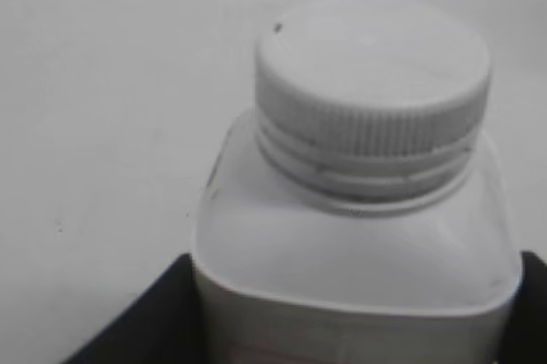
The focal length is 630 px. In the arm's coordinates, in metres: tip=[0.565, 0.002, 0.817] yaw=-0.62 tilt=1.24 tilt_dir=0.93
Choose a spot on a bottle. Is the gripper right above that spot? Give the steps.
Bottle: pixel (355, 267)
Going straight down, the gripper lands at: (356, 302)
Gap right in the image ≈ -0.002 m
Gap up in the image ≈ -0.009 m (as if seen from straight overhead; perspective puts the point's pixel above the landing spot)
Image right, in the arm's axes = (cos(yaw), sin(yaw)) = (cos(-0.62), sin(-0.62)) = (0.814, -0.581)
Image up, in the arm's axes = (-sin(yaw), cos(yaw)) = (0.581, 0.814)
Move = gap right × image right + gap up × image up = -0.002 × (0.814, -0.581) + (-0.009) × (0.581, 0.814) = (-0.007, -0.006) m
Target = tip + move = (0.565, 0.002) + (-0.007, -0.006) = (0.558, -0.004) m
Length of the move = √((-0.007)² + (-0.006)²) = 0.009 m
Lined up (within 0.02 m)? 0.009 < 0.02, so yes
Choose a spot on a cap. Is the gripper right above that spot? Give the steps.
Cap: pixel (374, 92)
Going straight down, the gripper lands at: (356, 302)
Gap right in the image ≈ -0.001 m
Gap up in the image ≈ 0.007 m
Image right, in the arm's axes = (cos(yaw), sin(yaw)) = (cos(-0.62), sin(-0.62)) = (0.814, -0.581)
Image up, in the arm's axes = (-sin(yaw), cos(yaw)) = (0.581, 0.814)
Move = gap right × image right + gap up × image up = -0.001 × (0.814, -0.581) + 0.007 × (0.581, 0.814) = (0.003, 0.006) m
Target = tip + move = (0.565, 0.002) + (0.003, 0.006) = (0.568, 0.008) m
Length of the move = √(0.003² + 0.006²) = 0.007 m
Lined up (within 0.02 m)? 0.007 < 0.02, so yes
